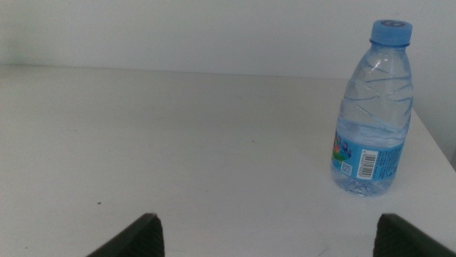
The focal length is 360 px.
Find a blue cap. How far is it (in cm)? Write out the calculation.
Pixel: (391, 34)
Opposite edges: (373, 29), (410, 36)
Apparent size = sqrt((410 - 373)^2 + (36 - 29)^2) = 38 px
Physical size: about 3.0 cm
Distance from the camera = focal length * physical size / apparent size = 360 * 3.0 / 38 = 28.4 cm
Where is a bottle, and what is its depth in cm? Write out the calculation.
Pixel: (376, 102)
Opposite edges: (358, 195), (393, 20)
Apparent size = sqrt((393 - 358)^2 + (195 - 20)^2) = 178 px
Physical size: about 16.6 cm
Distance from the camera = focal length * physical size / apparent size = 360 * 16.6 / 178 = 33.6 cm
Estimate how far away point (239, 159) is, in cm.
41.4
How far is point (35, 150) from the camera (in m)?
0.416
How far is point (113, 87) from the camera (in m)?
0.570
